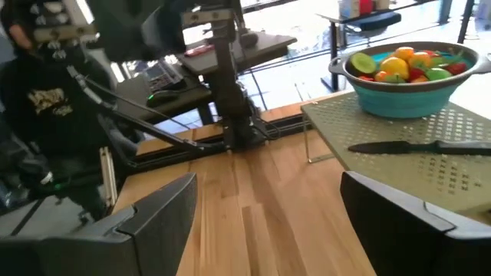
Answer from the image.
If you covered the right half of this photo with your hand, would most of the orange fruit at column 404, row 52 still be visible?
No.
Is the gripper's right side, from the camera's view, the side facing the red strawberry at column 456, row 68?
Yes.
